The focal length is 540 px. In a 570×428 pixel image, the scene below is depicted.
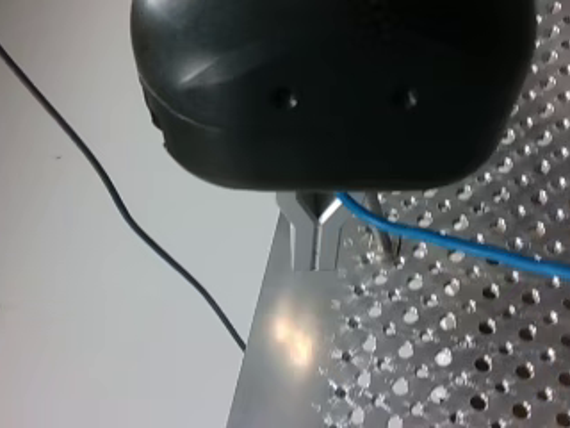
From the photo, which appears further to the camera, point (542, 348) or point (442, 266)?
point (442, 266)

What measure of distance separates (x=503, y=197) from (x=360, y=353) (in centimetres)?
12.3

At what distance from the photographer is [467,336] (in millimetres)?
292

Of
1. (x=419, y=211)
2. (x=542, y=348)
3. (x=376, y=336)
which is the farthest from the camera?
(x=419, y=211)

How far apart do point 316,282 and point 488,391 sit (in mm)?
111

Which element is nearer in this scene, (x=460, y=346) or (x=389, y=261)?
(x=460, y=346)

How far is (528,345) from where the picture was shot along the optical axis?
0.282 m

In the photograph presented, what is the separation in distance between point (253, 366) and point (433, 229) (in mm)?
134

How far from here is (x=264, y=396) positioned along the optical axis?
309 mm

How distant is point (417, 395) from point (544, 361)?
6.6cm

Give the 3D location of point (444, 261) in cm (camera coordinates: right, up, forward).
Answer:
(9.1, -2.7, 31.2)

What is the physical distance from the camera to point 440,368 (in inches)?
11.38

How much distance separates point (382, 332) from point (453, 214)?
8.2cm

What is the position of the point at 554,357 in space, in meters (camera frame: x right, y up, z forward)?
(0.137, -0.073, 0.277)

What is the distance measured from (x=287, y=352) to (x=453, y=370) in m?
0.092

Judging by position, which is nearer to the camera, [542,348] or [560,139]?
[542,348]

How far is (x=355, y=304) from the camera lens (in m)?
0.317

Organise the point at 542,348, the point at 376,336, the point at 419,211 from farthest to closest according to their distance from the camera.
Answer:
the point at 419,211 > the point at 376,336 > the point at 542,348

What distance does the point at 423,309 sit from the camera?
30.4cm

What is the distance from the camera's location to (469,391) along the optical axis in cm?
28.1

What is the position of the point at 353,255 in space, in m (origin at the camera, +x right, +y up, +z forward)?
(0.042, -0.026, 0.329)

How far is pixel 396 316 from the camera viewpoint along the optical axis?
0.307 metres

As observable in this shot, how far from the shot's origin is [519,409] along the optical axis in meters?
0.274
